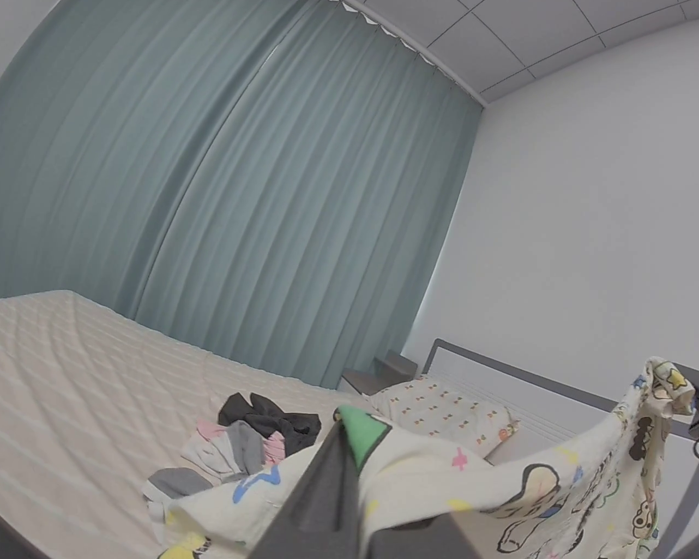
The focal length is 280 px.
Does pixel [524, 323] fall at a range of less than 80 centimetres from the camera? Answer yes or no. No.
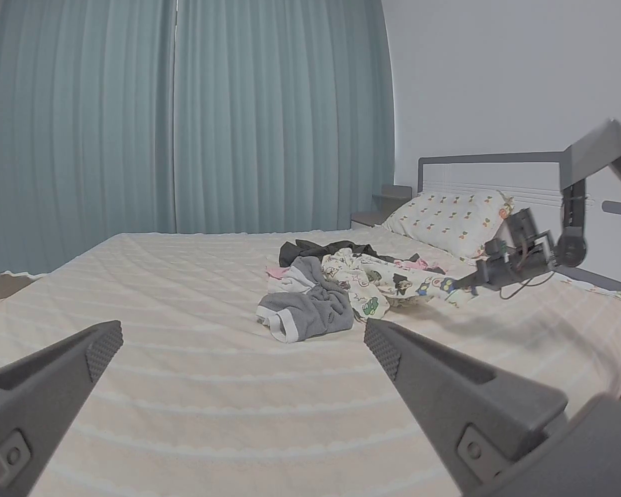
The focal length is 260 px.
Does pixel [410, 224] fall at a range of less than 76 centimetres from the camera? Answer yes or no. No.
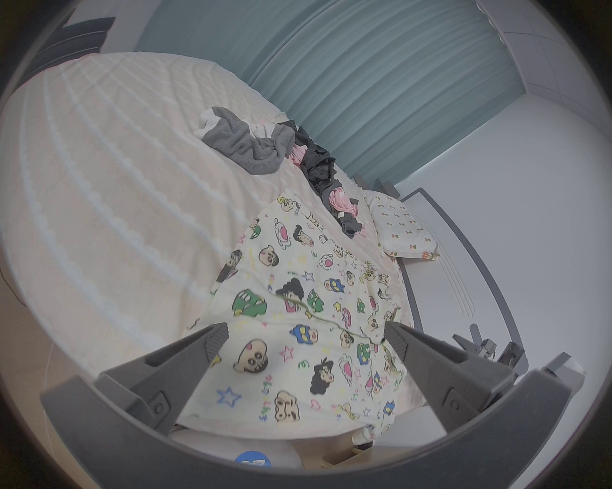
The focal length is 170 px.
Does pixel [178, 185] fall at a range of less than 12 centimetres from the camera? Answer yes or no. No.
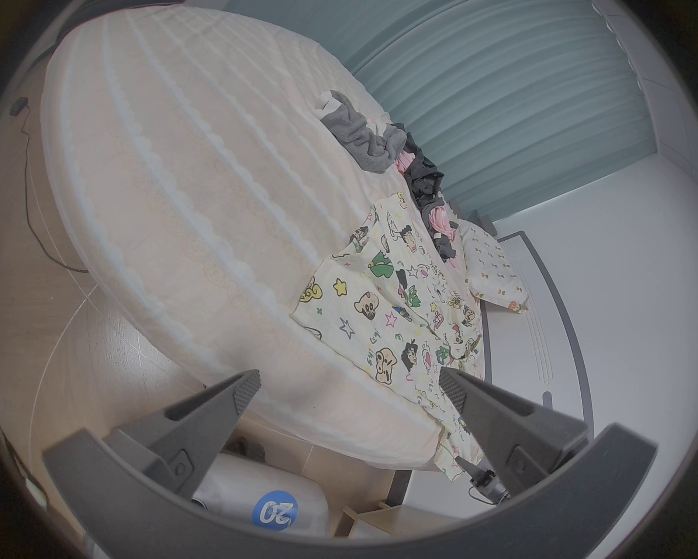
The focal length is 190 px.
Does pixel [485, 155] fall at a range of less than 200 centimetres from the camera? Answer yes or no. Yes.
